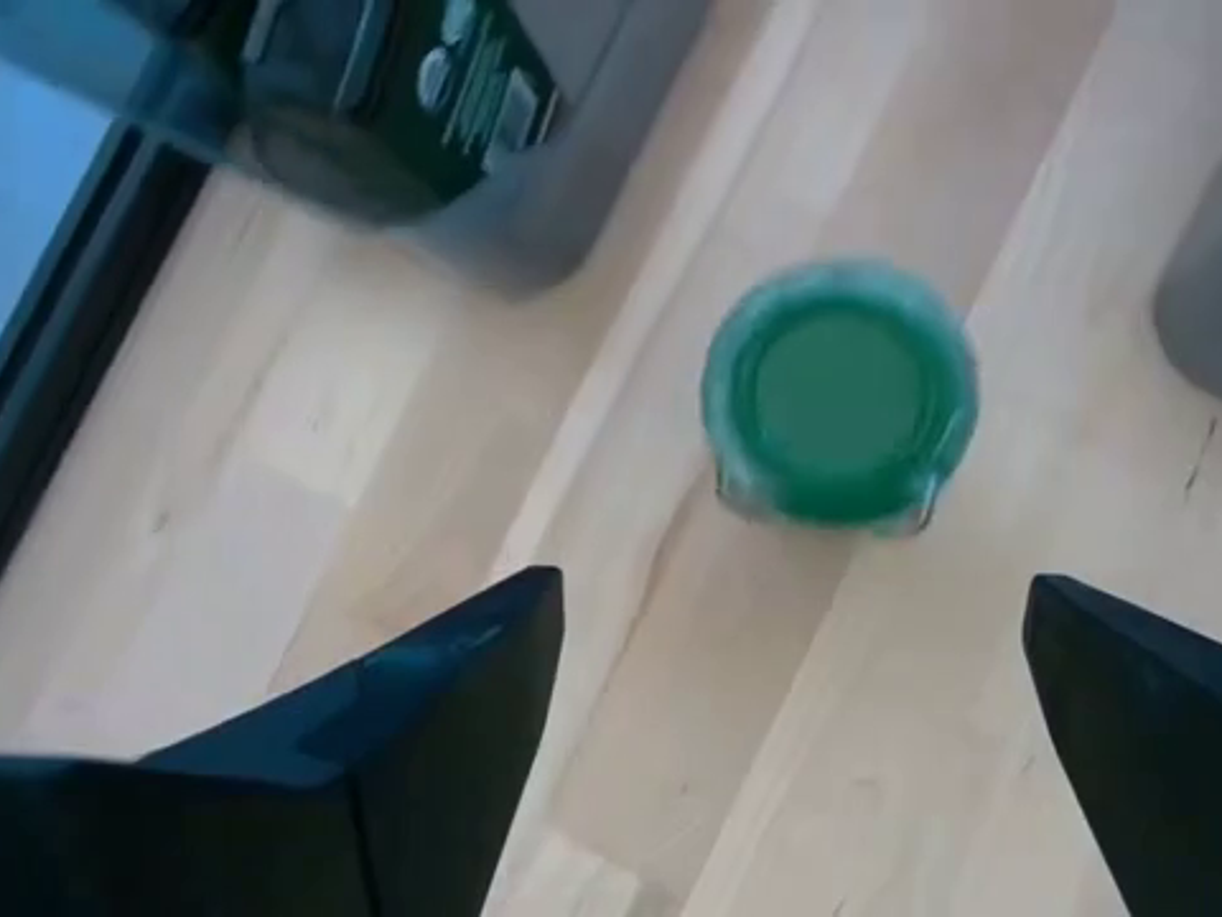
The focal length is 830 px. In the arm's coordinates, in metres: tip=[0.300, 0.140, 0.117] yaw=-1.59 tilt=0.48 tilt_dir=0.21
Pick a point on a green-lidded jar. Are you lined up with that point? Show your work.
Green-lidded jar: at (838, 393)
Spot straight below the gripper: (810, 586)
Offset right in the image ≈ 0.007 m
Offset up in the image ≈ 0.033 m
Image right, in the arm's axes = (cos(yaw), sin(yaw)) = (cos(-1.59), sin(-1.59)) = (-0.019, -1.000)
Image up, in the arm's axes = (-sin(yaw), cos(yaw)) = (1.000, -0.019)
Move = offset right × image right + offset up × image up = 0.007 × (-0.019, -1.000) + 0.033 × (1.000, -0.019) = (0.033, -0.008) m
Target = tip + move = (0.300, 0.140) + (0.033, -0.008) = (0.333, 0.132) m
Length of the move = √(0.033² + (-0.008)²) = 0.034 m
Lined up (within 0.02 m)? 0.034 ≥ 0.02, so no
